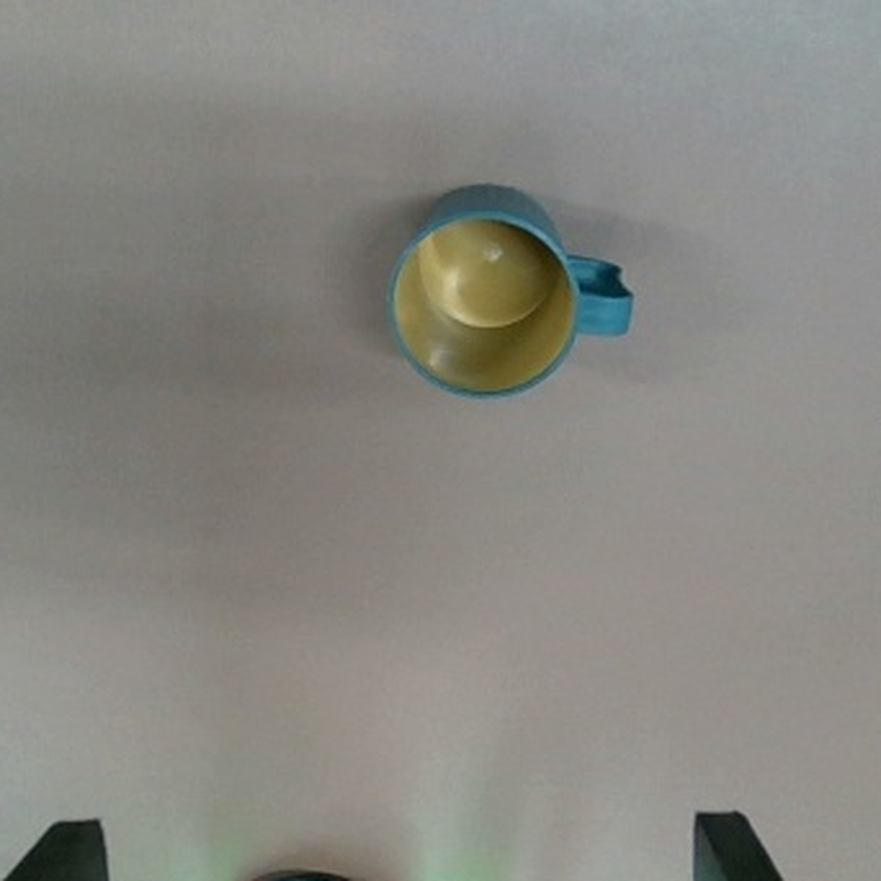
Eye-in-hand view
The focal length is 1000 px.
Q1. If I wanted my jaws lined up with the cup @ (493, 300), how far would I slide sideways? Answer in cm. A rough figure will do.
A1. I need to move sideways to line up with the cup @ (493, 300), and the move is 3 cm right.

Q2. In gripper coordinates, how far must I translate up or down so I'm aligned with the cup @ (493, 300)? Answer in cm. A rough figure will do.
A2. The up/down offset of the cup @ (493, 300) from the tool axis, in the tool frame, is 11 cm up.

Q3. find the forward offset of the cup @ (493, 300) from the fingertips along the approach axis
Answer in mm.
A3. The approach depth from the fingertips to the cup @ (493, 300) is about 361 mm.

